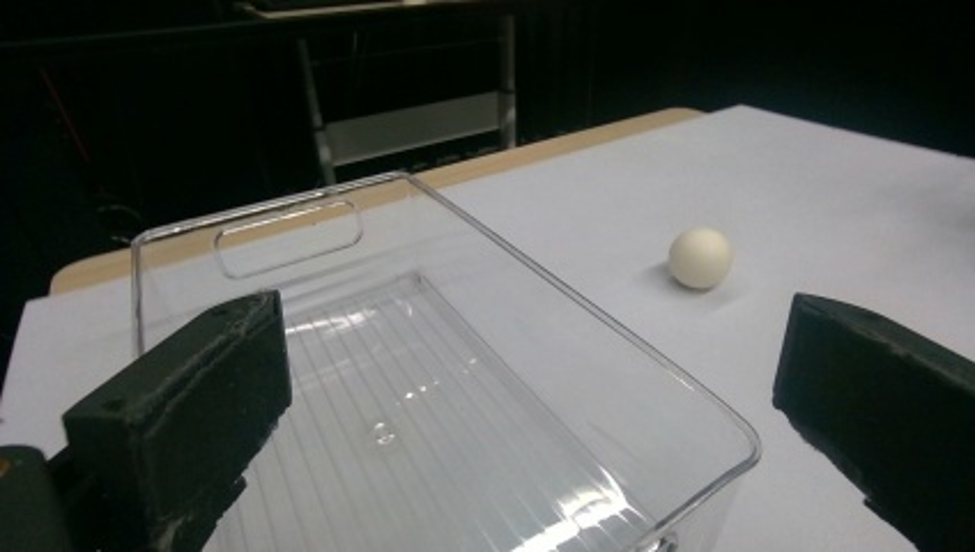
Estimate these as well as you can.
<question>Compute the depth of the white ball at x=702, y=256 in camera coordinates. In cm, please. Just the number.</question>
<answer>31.7</answer>
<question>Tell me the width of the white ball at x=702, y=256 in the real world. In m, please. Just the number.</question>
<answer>0.038</answer>
